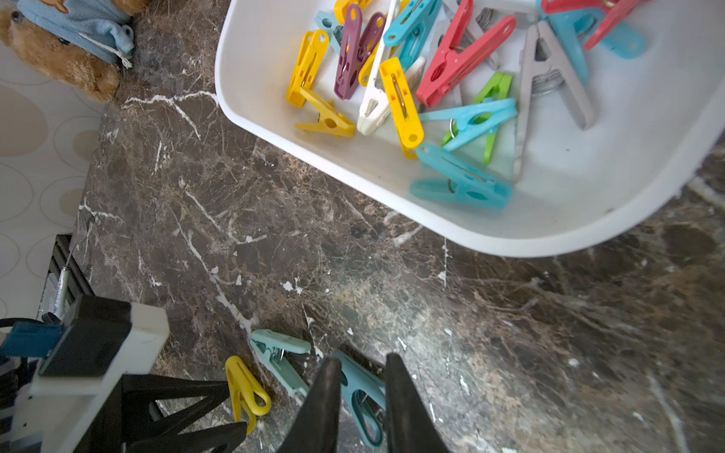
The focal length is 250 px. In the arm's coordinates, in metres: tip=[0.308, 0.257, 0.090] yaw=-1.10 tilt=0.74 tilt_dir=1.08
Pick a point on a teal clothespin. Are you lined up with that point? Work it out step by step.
Teal clothespin: pixel (270, 343)
Where the gripper would land if lowered vertically: (419, 322)
Gap right in the picture ≈ -0.117 m
Gap up in the picture ≈ -0.026 m
Picture right, in the arm's axes = (cos(yaw), sin(yaw)) = (cos(-1.10), sin(-1.10)) = (0.454, -0.891)
Picture up, in the arm's axes = (-sin(yaw), cos(yaw)) = (0.891, 0.454)
Move = gap right × picture right + gap up × picture up = -0.117 × (0.454, -0.891) + (-0.026) × (0.891, 0.454) = (-0.076, 0.092) m
Goal = tip + move = (0.308, 0.257) + (-0.076, 0.092) = (0.232, 0.349) m
Length of the move = √((-0.076)² + 0.092²) = 0.119 m
Lined up (within 0.02 m)? 0.119 ≥ 0.02, so no
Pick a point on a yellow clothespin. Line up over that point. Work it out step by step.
Yellow clothespin: pixel (315, 43)
Where the gripper would land if lowered vertically: (419, 322)
Gap right in the picture ≈ -0.069 m
Gap up in the picture ≈ 0.191 m
Picture right, in the arm's axes = (cos(yaw), sin(yaw)) = (cos(-1.10), sin(-1.10)) = (0.454, -0.891)
Picture up, in the arm's axes = (-sin(yaw), cos(yaw)) = (0.891, 0.454)
Move = gap right × picture right + gap up × picture up = -0.069 × (0.454, -0.891) + 0.191 × (0.891, 0.454) = (0.139, 0.148) m
Goal = tip + move = (0.308, 0.257) + (0.139, 0.148) = (0.447, 0.405) m
Length of the move = √(0.139² + 0.148²) = 0.203 m
Lined up before the move (within 0.02 m)? 0.203 ≥ 0.02, so no
